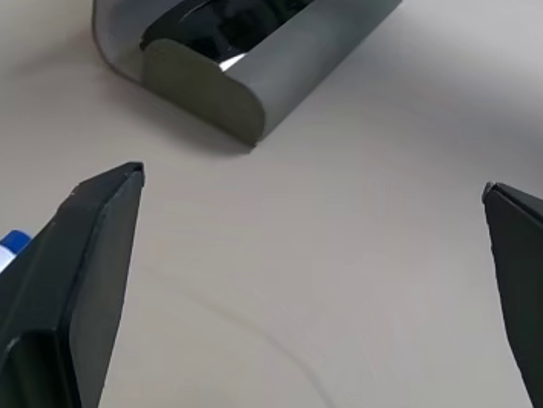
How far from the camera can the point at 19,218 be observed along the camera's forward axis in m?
0.20

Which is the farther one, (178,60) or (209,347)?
(178,60)

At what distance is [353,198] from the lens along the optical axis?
23.6cm

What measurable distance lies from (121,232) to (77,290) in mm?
27

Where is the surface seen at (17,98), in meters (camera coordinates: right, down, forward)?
(-0.102, -0.042, 0.239)

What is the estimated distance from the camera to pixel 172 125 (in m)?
0.24

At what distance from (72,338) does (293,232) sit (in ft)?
0.47

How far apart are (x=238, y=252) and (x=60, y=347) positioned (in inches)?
5.24

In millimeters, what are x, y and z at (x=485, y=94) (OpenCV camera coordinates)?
(106, -54, 297)

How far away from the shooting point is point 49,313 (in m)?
0.08

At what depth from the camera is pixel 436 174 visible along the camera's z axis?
0.830 ft

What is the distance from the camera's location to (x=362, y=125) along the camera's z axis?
0.27 metres

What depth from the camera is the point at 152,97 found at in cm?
25.0

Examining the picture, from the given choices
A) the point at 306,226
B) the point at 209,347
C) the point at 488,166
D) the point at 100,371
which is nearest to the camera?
the point at 100,371

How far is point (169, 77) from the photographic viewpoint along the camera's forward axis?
239mm

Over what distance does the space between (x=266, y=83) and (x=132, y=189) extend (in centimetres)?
12.2

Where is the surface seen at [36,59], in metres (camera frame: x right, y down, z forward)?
(-0.102, -0.063, 0.256)

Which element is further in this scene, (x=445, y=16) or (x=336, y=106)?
(x=445, y=16)

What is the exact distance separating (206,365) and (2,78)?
14.9cm

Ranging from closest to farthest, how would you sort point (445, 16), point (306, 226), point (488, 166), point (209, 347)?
point (209, 347)
point (306, 226)
point (488, 166)
point (445, 16)

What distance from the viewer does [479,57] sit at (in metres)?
0.32

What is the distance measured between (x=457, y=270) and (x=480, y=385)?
0.142ft

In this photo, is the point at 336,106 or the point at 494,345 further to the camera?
the point at 336,106
